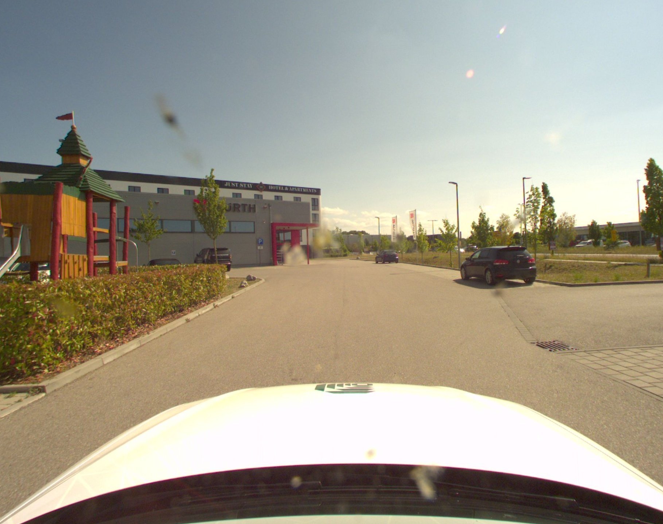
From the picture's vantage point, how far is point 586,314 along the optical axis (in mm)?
7394

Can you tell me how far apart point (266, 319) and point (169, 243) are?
2696 cm

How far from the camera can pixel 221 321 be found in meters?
7.87

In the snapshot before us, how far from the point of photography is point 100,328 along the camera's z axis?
559 centimetres

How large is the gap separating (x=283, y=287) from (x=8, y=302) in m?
10.6

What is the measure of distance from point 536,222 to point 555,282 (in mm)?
10748

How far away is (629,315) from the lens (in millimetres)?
7049

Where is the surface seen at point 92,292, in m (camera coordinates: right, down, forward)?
(-3.45, 0.43, 5.21)

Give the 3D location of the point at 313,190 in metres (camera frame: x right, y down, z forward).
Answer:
(-3.69, -14.73, 72.96)

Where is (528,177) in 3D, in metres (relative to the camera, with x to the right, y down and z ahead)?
(17.08, -7.28, 30.15)

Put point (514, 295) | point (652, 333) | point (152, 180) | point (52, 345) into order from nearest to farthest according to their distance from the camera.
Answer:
point (52, 345), point (652, 333), point (514, 295), point (152, 180)

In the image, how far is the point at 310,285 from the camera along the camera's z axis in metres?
15.7

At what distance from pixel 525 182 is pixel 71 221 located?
106ft

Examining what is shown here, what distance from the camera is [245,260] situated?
3504 cm

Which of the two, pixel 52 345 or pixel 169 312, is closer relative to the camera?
pixel 52 345

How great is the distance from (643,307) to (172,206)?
3206 centimetres

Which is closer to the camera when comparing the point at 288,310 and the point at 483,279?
the point at 288,310

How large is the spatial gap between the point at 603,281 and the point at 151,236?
27.7 meters

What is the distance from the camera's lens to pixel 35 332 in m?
4.26

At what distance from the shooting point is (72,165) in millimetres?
10028

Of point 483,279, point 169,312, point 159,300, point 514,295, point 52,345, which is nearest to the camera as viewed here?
point 52,345

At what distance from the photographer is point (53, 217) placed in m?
8.58

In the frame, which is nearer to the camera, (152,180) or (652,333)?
(652,333)
